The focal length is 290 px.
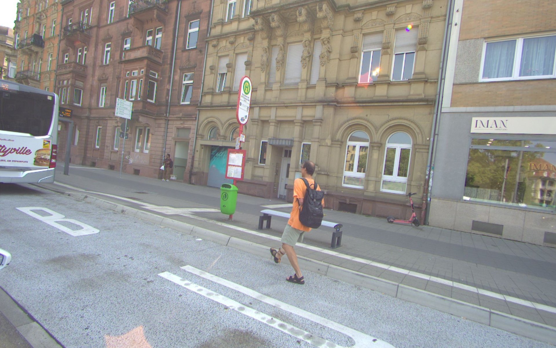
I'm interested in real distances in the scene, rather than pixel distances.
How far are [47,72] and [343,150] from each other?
1344 inches

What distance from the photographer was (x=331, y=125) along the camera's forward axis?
1335cm

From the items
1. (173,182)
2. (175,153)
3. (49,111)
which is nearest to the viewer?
(49,111)

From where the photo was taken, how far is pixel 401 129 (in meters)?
12.3

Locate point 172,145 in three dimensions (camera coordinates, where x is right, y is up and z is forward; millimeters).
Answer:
(-7361, 2394, 19675)

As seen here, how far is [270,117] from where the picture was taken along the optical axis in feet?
49.5

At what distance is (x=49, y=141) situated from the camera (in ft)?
27.3

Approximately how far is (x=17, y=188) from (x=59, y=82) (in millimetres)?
22727

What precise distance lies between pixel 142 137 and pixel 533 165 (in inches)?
939

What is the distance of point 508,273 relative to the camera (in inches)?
223

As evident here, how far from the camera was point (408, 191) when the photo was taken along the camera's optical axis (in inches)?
470

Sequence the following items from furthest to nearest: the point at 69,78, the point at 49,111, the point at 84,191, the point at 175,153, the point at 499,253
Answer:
the point at 69,78
the point at 175,153
the point at 84,191
the point at 49,111
the point at 499,253

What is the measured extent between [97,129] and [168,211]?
22.9 metres

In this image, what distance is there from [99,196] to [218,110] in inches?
403

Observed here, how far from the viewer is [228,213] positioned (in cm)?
707

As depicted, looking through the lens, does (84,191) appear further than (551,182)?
No

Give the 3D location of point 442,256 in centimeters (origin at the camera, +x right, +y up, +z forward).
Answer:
(365, -161, 640)

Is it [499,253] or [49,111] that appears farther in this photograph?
[49,111]

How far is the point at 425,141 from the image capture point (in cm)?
1149

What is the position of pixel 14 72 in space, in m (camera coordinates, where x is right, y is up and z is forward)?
(-33.15, 13.23, 35.84)

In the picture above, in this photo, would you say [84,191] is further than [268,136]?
No

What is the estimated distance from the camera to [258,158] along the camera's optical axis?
15.7 m

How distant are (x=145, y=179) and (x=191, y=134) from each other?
402 centimetres
